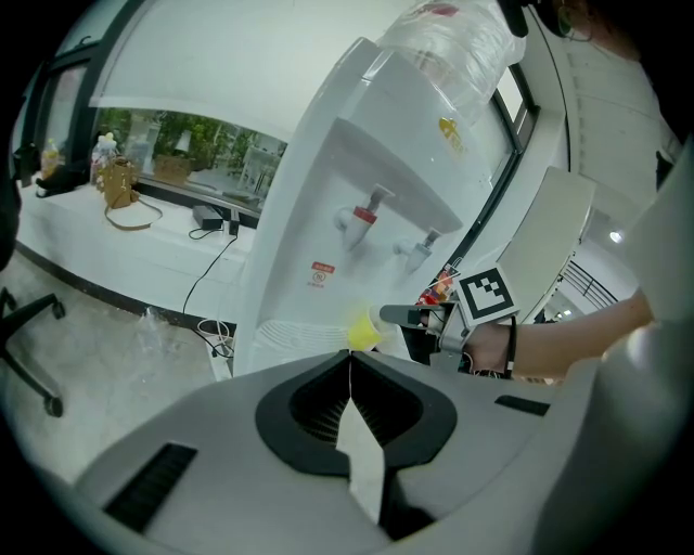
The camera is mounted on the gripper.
**20 cm: is the cup farther than that from the camera? If it isn't there, say "N/A".**
yes

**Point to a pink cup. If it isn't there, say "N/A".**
N/A

**At what distance from the camera does the point at (475, 165) appear?**
17.3 cm

**The point at (389, 268) is how far from the camera?**
28.1 cm

